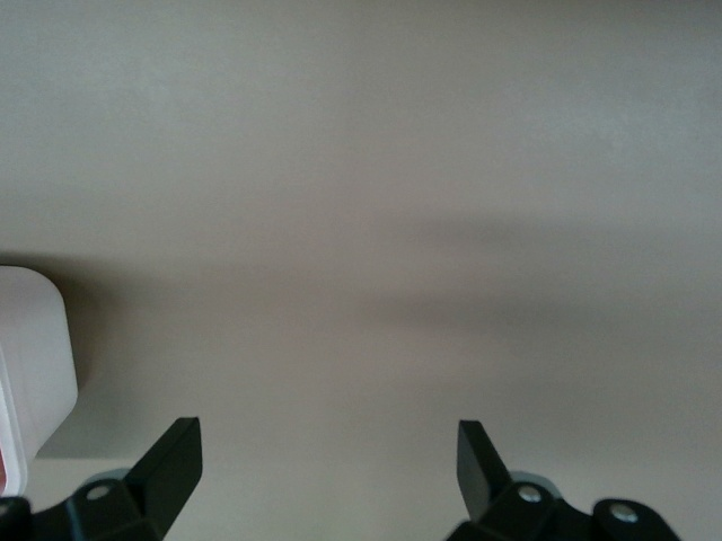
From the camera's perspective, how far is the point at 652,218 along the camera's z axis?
494 millimetres

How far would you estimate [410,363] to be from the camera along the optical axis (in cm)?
53.6

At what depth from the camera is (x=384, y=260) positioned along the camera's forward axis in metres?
0.496

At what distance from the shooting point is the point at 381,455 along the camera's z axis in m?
0.575

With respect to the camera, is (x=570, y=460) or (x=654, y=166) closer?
(x=654, y=166)

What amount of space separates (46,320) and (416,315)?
1.282 feet

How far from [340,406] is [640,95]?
48.8cm

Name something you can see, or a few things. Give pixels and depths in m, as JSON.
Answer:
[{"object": "lid", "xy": [34, 362], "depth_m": 0.414}]

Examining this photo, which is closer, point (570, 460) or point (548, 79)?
point (548, 79)

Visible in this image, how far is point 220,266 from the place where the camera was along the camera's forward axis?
490mm

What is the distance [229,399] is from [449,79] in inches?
17.63

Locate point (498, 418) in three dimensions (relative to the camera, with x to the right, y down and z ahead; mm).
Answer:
(174, 191, 565)

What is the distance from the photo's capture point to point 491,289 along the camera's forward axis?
51.1cm

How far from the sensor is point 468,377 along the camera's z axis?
0.545 meters

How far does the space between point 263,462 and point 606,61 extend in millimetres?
616

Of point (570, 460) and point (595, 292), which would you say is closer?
point (595, 292)

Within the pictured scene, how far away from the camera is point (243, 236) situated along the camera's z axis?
48.1 cm

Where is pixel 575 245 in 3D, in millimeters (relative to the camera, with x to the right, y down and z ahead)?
(244, -31, 500)
